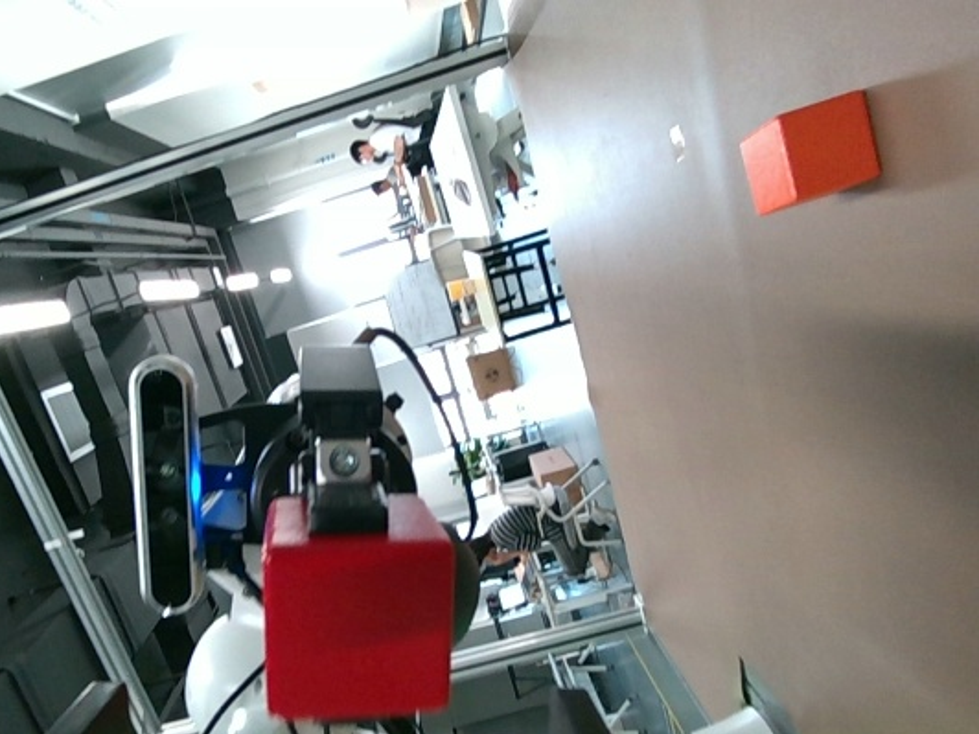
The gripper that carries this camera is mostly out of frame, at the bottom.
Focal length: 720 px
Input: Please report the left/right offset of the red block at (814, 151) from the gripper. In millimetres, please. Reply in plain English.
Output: Taken left-right from the claw, the red block at (814, 151) is located 249 mm right.
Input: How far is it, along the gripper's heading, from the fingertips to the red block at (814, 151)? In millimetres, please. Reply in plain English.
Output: The forward offset of the red block at (814, 151) from the gripper's fingertips along the approach axis is 256 mm.
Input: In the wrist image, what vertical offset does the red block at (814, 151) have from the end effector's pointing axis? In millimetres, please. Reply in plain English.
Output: In the tool frame, the up-or-down offset from the tool line to the red block at (814, 151) is 196 mm up.
